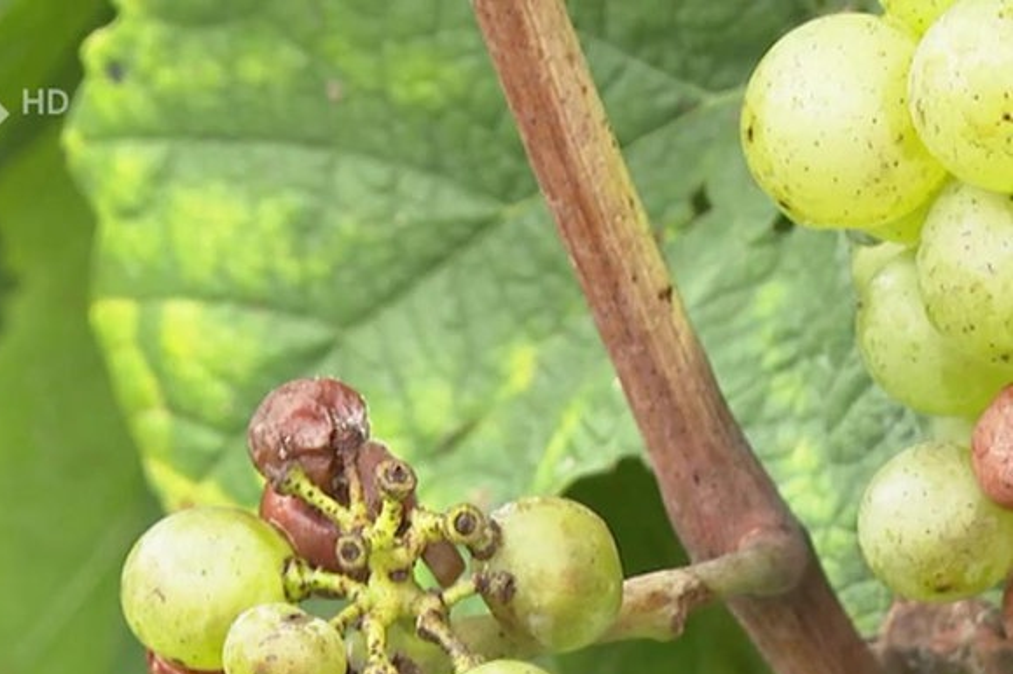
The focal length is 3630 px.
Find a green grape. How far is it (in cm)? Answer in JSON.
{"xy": [837, 124], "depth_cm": 27.2}
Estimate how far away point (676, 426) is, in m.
0.28
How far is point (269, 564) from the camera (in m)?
0.27
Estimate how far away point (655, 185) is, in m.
0.35
